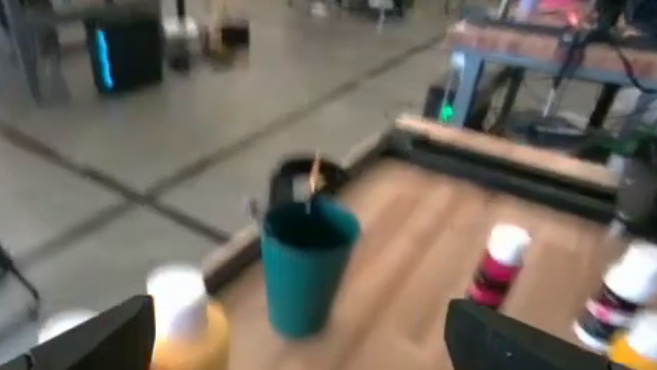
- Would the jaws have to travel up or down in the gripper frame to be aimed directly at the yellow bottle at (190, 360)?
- Down
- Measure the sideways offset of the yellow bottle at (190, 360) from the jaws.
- Left by 4.4 cm
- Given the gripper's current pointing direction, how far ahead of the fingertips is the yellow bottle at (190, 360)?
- Approximately 9.2 cm
